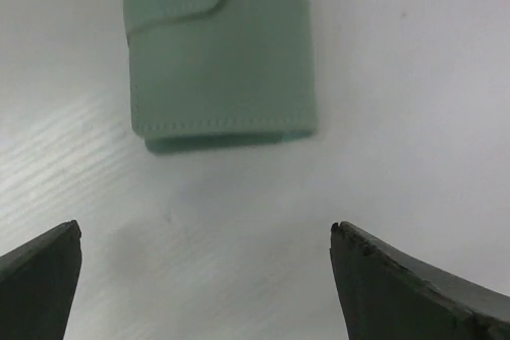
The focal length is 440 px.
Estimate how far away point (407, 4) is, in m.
0.197
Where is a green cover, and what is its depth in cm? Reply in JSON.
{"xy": [221, 46], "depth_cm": 15.9}
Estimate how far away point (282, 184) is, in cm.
19.0
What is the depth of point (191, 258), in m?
0.186
